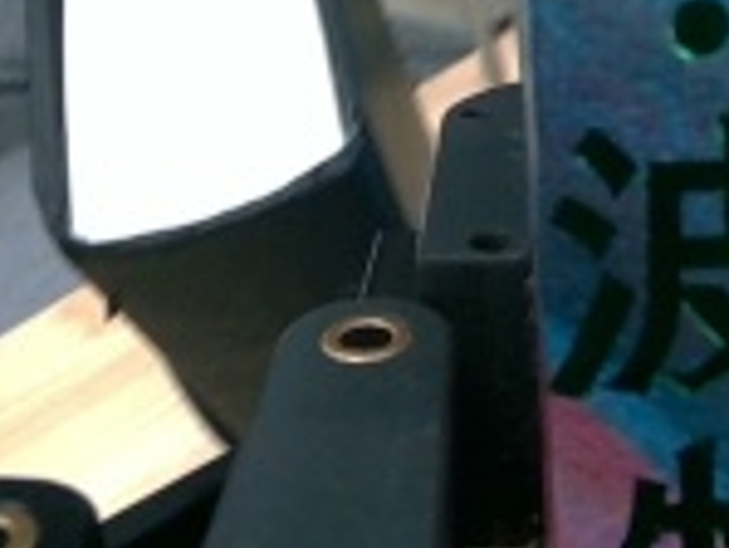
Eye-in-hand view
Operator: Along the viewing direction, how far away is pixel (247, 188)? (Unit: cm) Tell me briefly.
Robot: I'd say 13.6 cm.
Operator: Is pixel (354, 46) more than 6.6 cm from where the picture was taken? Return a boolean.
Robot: true
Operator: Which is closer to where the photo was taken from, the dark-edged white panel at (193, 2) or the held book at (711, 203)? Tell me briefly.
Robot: Looks like the held book.
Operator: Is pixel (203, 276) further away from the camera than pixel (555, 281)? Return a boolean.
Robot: true
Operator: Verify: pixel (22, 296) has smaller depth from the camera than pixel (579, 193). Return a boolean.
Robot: false
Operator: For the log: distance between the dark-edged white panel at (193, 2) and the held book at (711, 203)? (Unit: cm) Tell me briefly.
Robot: I'd say 11.3 cm.
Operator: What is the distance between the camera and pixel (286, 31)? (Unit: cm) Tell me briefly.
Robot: Depth: 15.1 cm.
